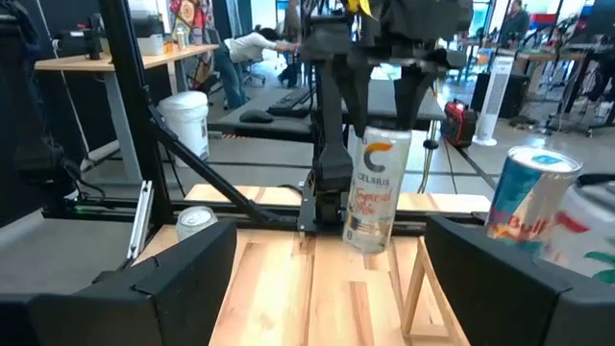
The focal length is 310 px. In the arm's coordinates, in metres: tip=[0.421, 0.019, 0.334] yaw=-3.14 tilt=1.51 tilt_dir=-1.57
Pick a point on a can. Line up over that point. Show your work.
Can: at (541, 171)
Where the gripper would land: below the picture
Offset right in the picture ~ 0.181 m
Offset up in the picture ~ 0.138 m
Picture right, in the arm's axes = (cos(yaw), sin(yaw)) = (cos(-3.14), sin(-3.14)) = (-1.000, -0.002)
Picture up, in the arm's axes = (-sin(yaw), cos(yaw)) = (0.002, -1.000)
Move = offset right * picture right + offset up * picture up = 0.181 * (-1.000, -0.002) + 0.138 * (0.002, -1.000) = (-0.181, -0.138) m
Target = tip + move = (0.421, 0.019) + (-0.181, -0.138) = (0.240, -0.119) m
Distance to move = sqrt((-0.181)**2 + (-0.138)**2) = 0.228 m
Already lined up (within 0.02 m)? 0.228 >= 0.02, so no
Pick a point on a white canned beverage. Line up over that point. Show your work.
White canned beverage: at (382, 148)
Where the gripper would land: below the picture
Offset right in the picture ~ 0.073 m
Offset up in the picture ~ 0.227 m
Picture right, in the arm's axes = (cos(yaw), sin(yaw)) = (cos(-3.14), sin(-3.14)) = (-1.000, -0.002)
Picture up, in the arm's axes = (-sin(yaw), cos(yaw)) = (0.002, -1.000)
Move = offset right * picture right + offset up * picture up = 0.073 * (-1.000, -0.002) + 0.227 * (0.002, -1.000) = (-0.073, -0.227) m
Target = tip + move = (0.421, 0.019) + (-0.073, -0.227) = (0.348, -0.208) m
Distance to move = sqrt((-0.073)**2 + (-0.227)**2) = 0.238 m
Already lined up (within 0.02 m)? 0.238 >= 0.02, so no
